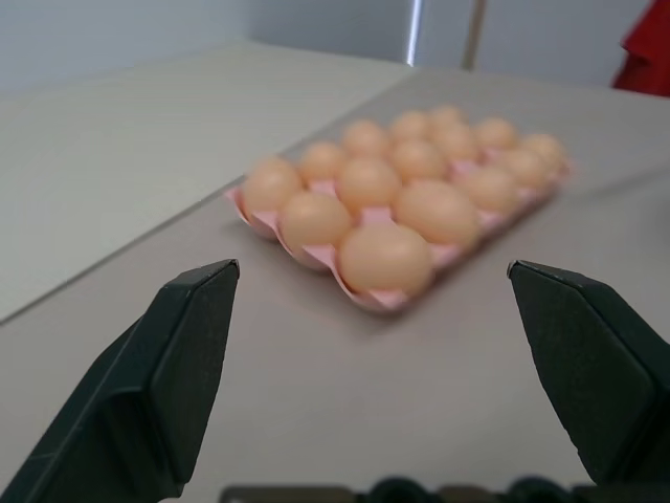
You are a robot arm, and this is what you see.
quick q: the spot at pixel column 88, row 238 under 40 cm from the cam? Yes
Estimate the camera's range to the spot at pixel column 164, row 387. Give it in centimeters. 6.2 cm from the camera.
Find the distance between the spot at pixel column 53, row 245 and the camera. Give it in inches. The spot at pixel column 53, row 245 sits about 9.9 in away.
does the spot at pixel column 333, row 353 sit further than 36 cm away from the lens No
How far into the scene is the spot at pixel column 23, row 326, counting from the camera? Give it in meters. About 0.200 m.
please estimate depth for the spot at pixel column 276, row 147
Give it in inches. That's 15.1 in.
